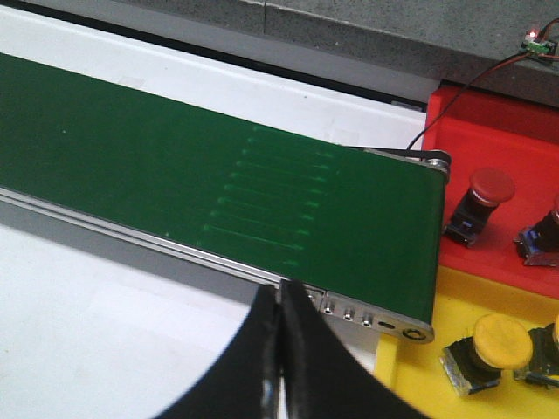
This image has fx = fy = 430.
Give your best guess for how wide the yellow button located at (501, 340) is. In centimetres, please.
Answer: 3.9 cm
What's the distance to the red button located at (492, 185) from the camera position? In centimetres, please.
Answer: 37.4 cm
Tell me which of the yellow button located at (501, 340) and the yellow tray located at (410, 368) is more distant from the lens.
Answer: The yellow tray
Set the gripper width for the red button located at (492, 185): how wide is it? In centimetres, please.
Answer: 3.7 cm
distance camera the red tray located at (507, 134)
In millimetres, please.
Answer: 523 mm
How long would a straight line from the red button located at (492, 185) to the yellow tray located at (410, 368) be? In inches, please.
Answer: 6.7 in
